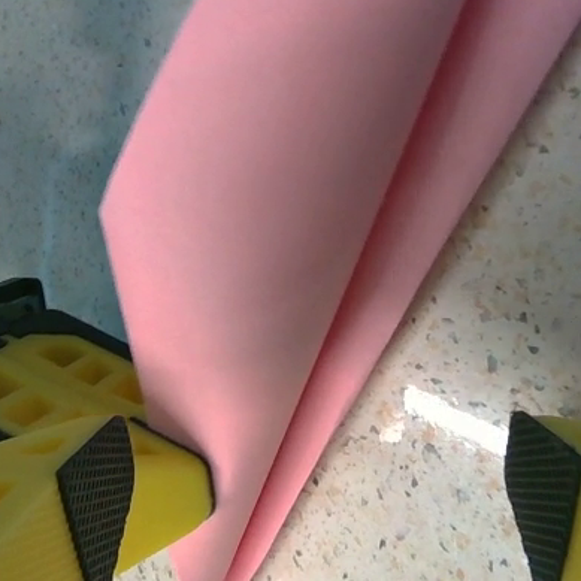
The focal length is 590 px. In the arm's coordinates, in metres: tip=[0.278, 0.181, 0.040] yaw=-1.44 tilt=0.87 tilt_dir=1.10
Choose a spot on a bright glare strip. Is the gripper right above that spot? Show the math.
Bright glare strip: at (423, 405)
Spot straight below the gripper: (439, 398)
Error right in the image: about -0.004 m
Error up in the image: about -0.001 m
Image right, in the arm's axes = (cos(yaw), sin(yaw)) = (cos(-1.44), sin(-1.44)) = (0.130, -0.991)
Image up, in the arm's axes = (-sin(yaw), cos(yaw)) = (0.991, 0.130)
Move = error right * image right + error up * image up = -0.004 * (0.130, -0.991) + (-0.001) * (0.991, 0.130) = (-0.002, 0.004) m
Goal = tip + move = (0.278, 0.181) + (-0.002, 0.004) = (0.276, 0.185) m
Length of the move = sqrt((-0.002)^2 + 0.004^2) = 0.004 m
Lined up (within 0.02 m)? 0.004 < 0.02, so yes
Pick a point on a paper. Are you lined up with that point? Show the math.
Paper: at (277, 124)
Spot straight below the gripper: (439, 398)
Error right in the image: about -0.007 m
Error up in the image: about 0.052 m
Image right, in the arm's axes = (cos(yaw), sin(yaw)) = (cos(-1.44), sin(-1.44)) = (0.130, -0.991)
Image up, in the arm's axes = (-sin(yaw), cos(yaw)) = (0.991, 0.130)
Move = error right * image right + error up * image up = -0.007 * (0.130, -0.991) + 0.052 * (0.991, 0.130) = (0.051, 0.014) m
Goal = tip + move = (0.278, 0.181) + (0.051, 0.014) = (0.329, 0.195) m
Length of the move = sqrt(0.051^2 + 0.014^2) = 0.053 m
Lined up (within 0.02 m)? 0.053 >= 0.02, so no
